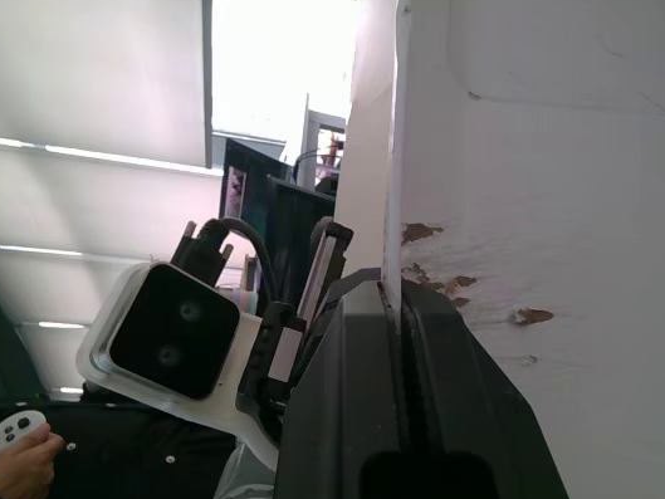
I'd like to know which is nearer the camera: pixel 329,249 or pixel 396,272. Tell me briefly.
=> I'd say pixel 396,272.
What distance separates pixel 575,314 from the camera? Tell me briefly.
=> Looks like 0.115 m.
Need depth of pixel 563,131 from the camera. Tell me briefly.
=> 0.126 m or so.
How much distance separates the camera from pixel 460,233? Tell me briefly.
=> Pixel 460,233 sits about 0.113 m away.
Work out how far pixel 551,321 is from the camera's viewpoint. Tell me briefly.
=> Maybe 0.114 m.
